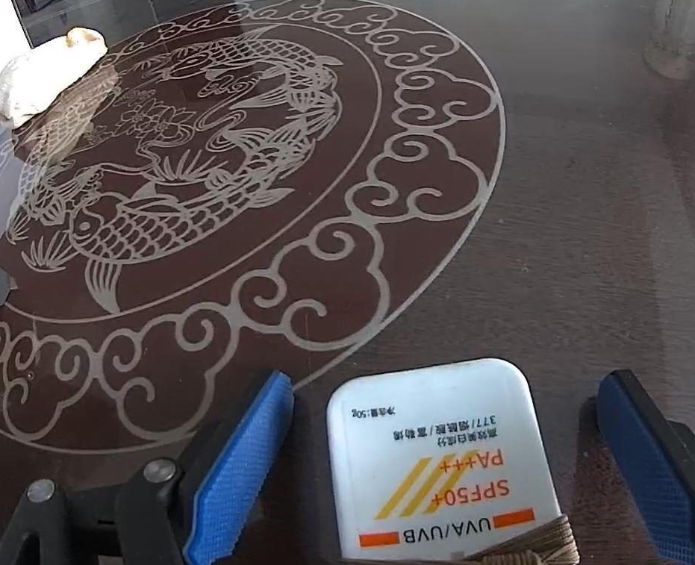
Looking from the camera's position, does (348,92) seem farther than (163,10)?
No

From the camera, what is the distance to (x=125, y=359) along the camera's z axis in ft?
0.51

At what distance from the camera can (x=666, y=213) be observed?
147mm

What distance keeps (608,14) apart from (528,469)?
31.9cm

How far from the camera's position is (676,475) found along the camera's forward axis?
6.3 centimetres

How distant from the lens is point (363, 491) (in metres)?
0.10

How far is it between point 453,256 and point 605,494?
0.09 meters

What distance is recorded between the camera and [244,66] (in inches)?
10.24

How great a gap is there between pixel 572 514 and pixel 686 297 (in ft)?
0.28

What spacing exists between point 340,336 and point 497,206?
0.248 ft

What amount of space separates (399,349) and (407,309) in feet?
0.05

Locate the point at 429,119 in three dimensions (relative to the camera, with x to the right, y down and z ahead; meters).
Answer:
(0.036, -0.074, 0.199)

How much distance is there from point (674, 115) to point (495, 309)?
156 millimetres

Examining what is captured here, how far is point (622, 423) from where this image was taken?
0.09 meters

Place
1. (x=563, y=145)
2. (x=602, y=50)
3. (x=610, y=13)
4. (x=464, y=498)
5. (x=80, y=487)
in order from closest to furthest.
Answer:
(x=464, y=498)
(x=80, y=487)
(x=563, y=145)
(x=602, y=50)
(x=610, y=13)

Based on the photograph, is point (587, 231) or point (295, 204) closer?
point (587, 231)

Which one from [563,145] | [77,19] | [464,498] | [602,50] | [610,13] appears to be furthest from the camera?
[77,19]

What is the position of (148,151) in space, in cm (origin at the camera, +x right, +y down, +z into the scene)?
(-11.0, -6.7, 22.6)

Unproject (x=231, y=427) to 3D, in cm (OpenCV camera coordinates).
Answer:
(-2.7, 3.2, 9.7)

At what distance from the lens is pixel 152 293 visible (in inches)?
6.64

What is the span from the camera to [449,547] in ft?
0.29

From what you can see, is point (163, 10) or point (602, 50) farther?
point (163, 10)

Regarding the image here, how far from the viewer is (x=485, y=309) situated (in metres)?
0.14
